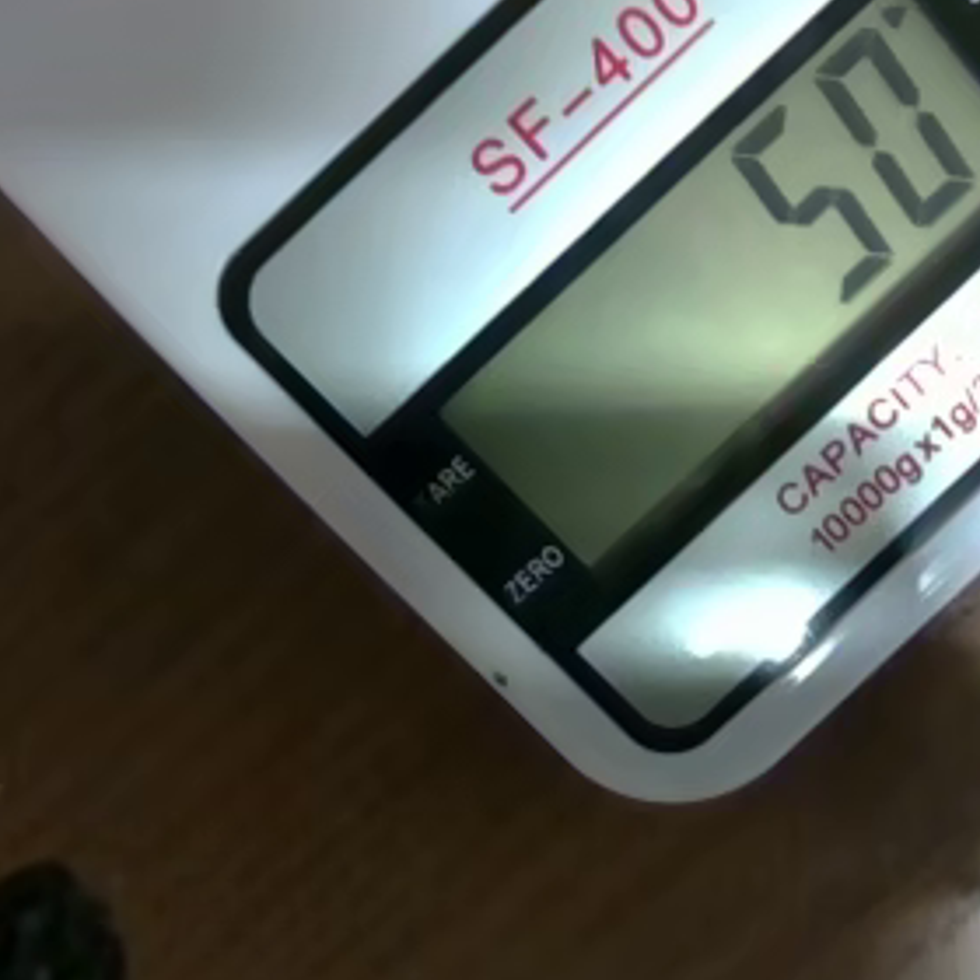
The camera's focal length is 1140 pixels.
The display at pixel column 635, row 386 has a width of 1.9 cm.
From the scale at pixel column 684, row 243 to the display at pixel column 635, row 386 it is 1.2 cm.
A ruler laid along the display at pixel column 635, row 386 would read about 5.1 cm.
